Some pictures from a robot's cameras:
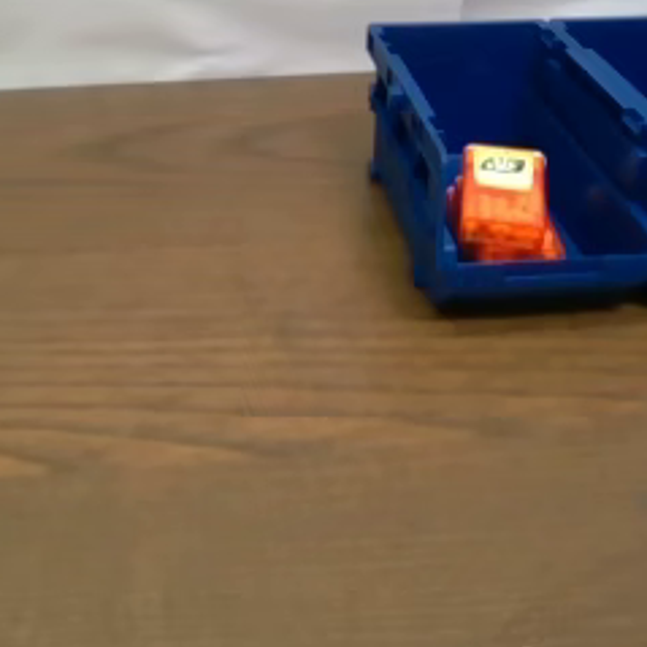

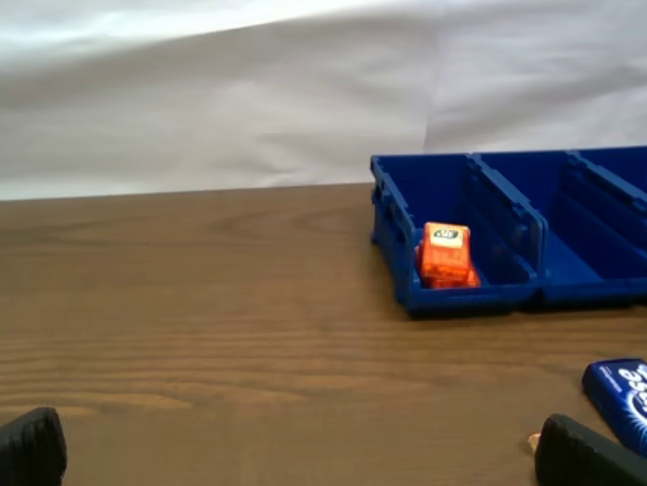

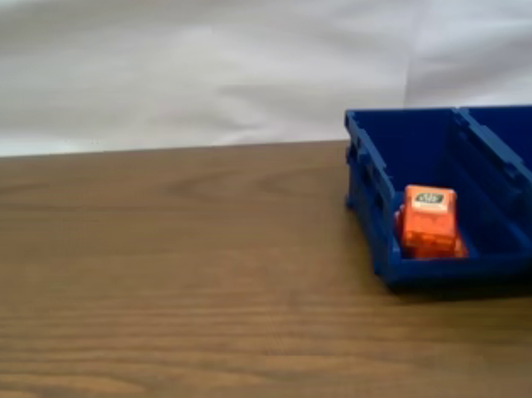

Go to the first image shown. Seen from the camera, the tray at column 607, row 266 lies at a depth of 367 mm.
